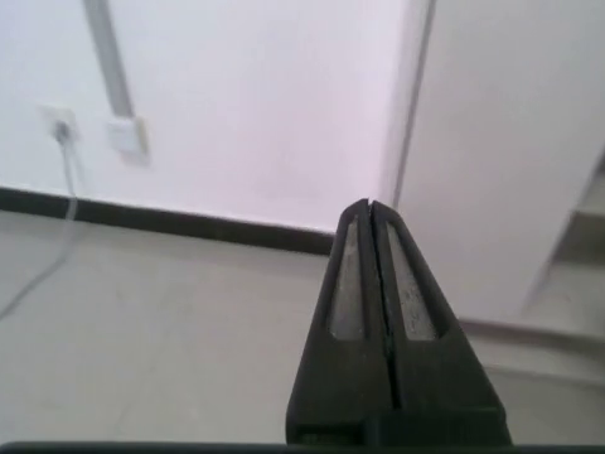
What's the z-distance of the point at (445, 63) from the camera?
It's about 40.6 cm away.
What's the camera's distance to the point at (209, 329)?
Roughly 74.0 cm from the viewpoint.
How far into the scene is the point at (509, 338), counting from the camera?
Close to 71.7 cm.
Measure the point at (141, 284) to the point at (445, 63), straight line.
Looks like 66.9 cm.
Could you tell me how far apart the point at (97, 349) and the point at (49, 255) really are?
Roughly 27.5 cm in a straight line.
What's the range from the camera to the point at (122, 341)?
72.4 cm or so.
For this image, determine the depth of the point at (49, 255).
Its depth is about 86.9 cm.
